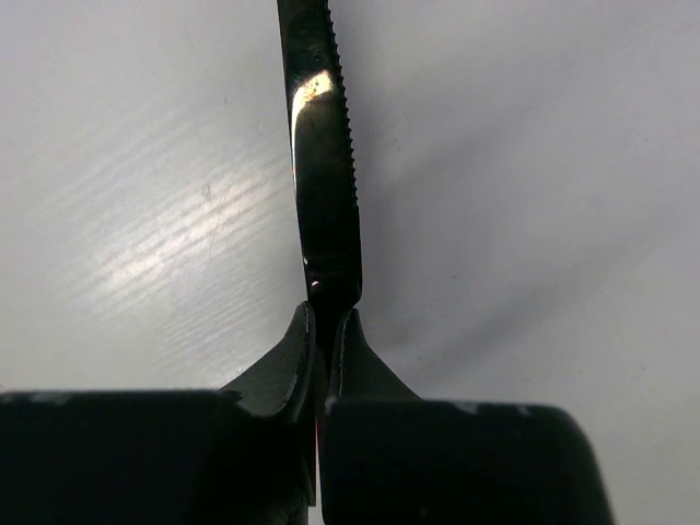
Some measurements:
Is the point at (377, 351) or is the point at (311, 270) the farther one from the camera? The point at (377, 351)
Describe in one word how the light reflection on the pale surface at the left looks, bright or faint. Bright
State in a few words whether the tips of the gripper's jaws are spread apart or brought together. Brought together
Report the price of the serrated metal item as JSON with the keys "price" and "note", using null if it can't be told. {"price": null, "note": "The price can't be told from the photo."}
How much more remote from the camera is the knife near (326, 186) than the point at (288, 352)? About 2.6 cm
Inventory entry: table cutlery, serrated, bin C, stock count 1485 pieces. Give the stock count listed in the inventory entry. 1485 pieces
